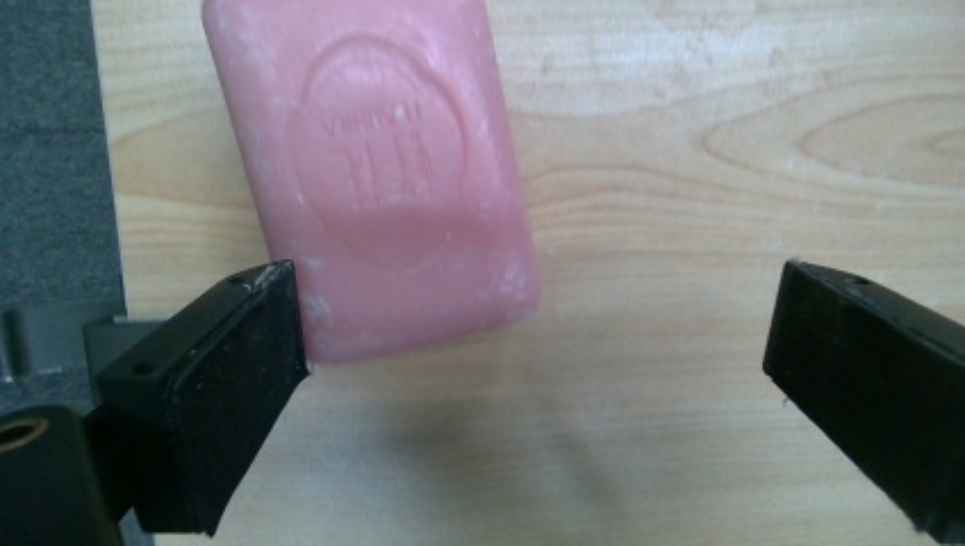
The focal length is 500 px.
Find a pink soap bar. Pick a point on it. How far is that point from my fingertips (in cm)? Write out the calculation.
Where the fingertips would meet: pixel (526, 282), depth ≈ 11.2 cm
Pink soap bar: pixel (360, 78), depth ≈ 8.9 cm
Forward = object depth - fingertip depth = 8.9 - 11.2 = -2.3 cm
Right of the fingertips ≈ -3.2 cm
Down from the fingertips ≈ -3.7 cm
Total distance = √(forward² + right² + down²) = √((-2.3)² + (-3.2)² + (-3.7)²) = 5.4 cm
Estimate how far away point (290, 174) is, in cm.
9.0
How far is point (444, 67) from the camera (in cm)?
9.0
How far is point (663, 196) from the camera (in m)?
0.13
